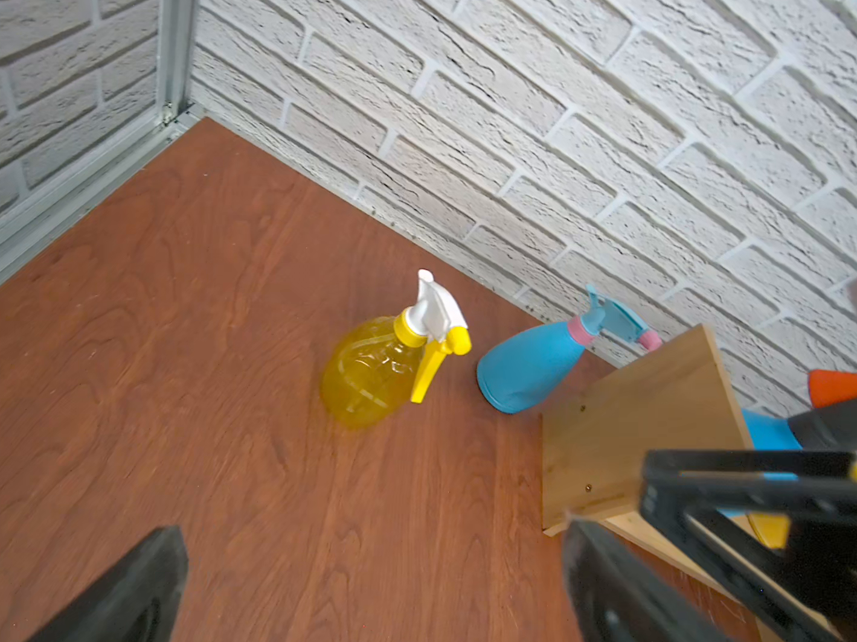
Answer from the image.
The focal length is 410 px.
### So how far away from us is the light-blue spray bottle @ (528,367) in this picture? A rough figure will do.
The distance between the lens and the light-blue spray bottle is 479 millimeters.

### For alignment with the light-blue spray bottle, would you move the gripper left or right?
To line up with the light-blue spray bottle, the gripper must shift right.

